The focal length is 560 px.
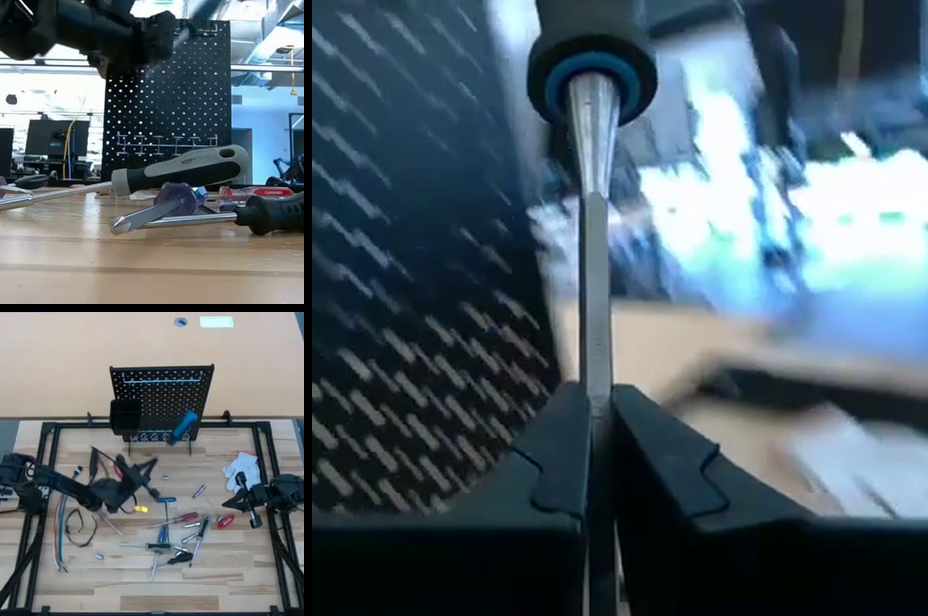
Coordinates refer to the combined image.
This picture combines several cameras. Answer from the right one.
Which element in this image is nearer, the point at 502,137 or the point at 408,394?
the point at 408,394

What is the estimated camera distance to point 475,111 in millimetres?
306

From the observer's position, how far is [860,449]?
48.8cm

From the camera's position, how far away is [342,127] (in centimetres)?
25.0

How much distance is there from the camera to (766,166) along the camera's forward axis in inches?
164.56

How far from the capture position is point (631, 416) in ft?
0.286

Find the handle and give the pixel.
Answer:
(589, 50)

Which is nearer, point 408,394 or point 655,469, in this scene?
point 655,469

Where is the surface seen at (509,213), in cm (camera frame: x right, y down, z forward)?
(-6.6, -5.6, 32.2)

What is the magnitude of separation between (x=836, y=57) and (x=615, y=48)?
175.24 inches

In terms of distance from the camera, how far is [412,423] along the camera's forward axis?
0.897 ft

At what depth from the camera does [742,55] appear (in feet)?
14.142

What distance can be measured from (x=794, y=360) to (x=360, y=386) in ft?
1.789

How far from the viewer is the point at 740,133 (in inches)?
167.05

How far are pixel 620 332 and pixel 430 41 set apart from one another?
2.445ft

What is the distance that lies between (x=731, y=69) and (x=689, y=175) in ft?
2.825

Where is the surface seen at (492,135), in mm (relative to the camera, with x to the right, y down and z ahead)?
(-75, -100, 316)

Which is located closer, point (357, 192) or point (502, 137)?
point (357, 192)
